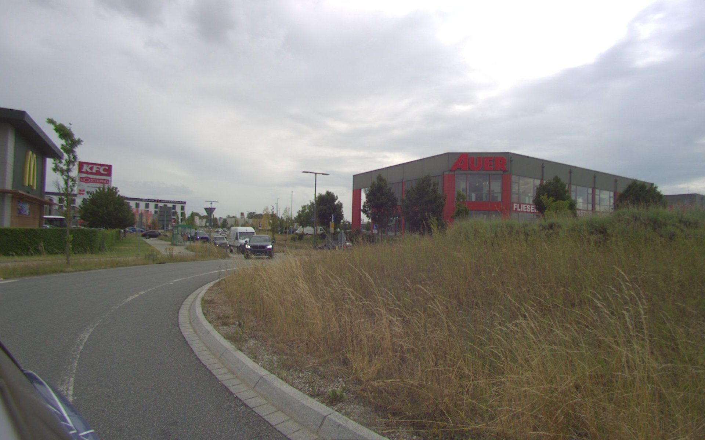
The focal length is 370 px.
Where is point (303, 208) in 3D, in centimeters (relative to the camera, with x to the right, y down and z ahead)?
(-800, -192, 6689)

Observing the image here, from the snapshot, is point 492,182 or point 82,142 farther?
point 492,182

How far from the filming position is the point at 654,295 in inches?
187

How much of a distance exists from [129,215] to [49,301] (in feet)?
135

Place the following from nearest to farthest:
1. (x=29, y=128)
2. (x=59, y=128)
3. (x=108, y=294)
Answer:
(x=108, y=294) → (x=59, y=128) → (x=29, y=128)

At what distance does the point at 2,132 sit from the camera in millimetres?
25501

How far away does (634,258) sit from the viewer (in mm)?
5695

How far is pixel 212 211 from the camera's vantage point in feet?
86.8

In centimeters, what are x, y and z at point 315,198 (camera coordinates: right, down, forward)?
(-529, -334, 6269)

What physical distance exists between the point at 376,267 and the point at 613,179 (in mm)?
65735

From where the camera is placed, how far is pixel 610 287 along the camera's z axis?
16.9 feet

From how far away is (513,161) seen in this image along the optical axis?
4547cm

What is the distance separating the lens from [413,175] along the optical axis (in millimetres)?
52245

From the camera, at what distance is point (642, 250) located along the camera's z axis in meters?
6.44

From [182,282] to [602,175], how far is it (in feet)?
211

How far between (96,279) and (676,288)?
14.4m

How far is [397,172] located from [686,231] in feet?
162

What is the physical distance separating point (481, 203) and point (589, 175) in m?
22.0

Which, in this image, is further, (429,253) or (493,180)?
(493,180)

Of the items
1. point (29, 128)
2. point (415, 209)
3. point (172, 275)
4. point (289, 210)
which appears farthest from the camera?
point (289, 210)

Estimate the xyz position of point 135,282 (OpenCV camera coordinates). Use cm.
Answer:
(-641, 188, 1111)

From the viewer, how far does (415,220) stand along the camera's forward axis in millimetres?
39883

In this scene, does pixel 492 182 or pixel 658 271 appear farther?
pixel 492 182
